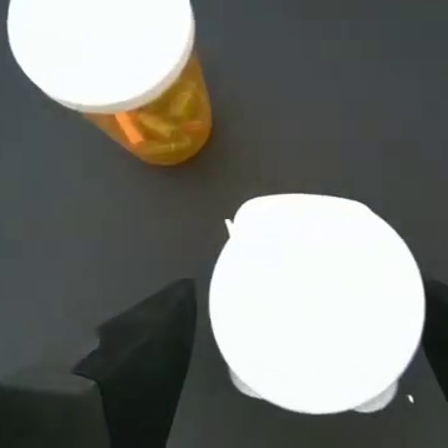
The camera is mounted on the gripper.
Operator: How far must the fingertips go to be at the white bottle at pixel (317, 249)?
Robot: Estimated at 2.9 cm.
